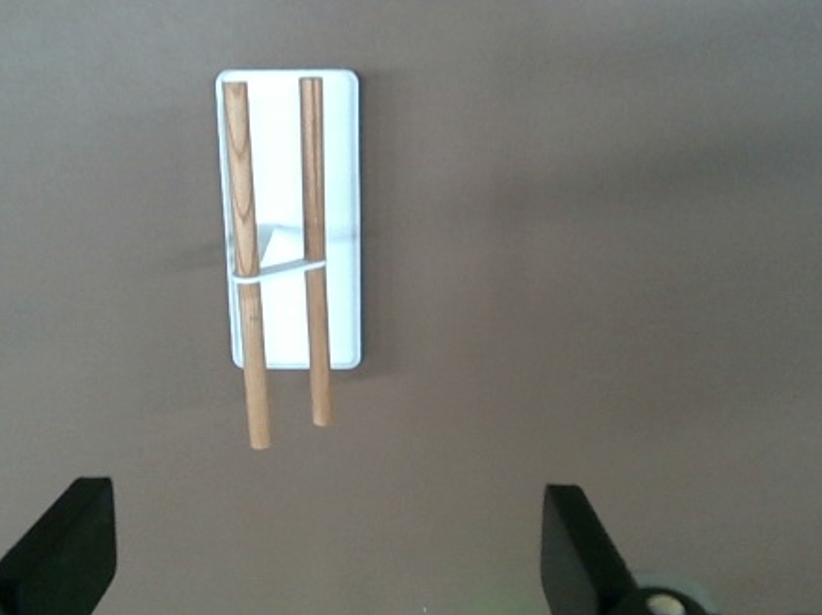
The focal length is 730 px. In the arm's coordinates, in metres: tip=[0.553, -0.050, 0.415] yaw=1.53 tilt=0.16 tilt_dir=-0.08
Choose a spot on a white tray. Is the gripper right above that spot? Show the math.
White tray: at (342, 214)
Going straight down, the gripper lands at: (364, 199)
Offset right in the image: about -0.018 m
Offset up in the image: about -0.011 m
Image right, in the arm's axes = (cos(yaw), sin(yaw)) = (cos(1.53), sin(1.53)) = (0.041, 0.999)
Image up, in the arm's axes = (-sin(yaw), cos(yaw)) = (-0.999, 0.041)
Move = offset right * image right + offset up * image up = -0.018 * (0.041, 0.999) + (-0.011) * (-0.999, 0.041) = (0.010, -0.018) m
Goal = tip + move = (0.553, -0.050) + (0.010, -0.018) = (0.563, -0.068) m
Length of the move = sqrt(0.010^2 + (-0.018)^2) = 0.021 m
Lined up (within 0.02 m)? 0.021 >= 0.02, so no
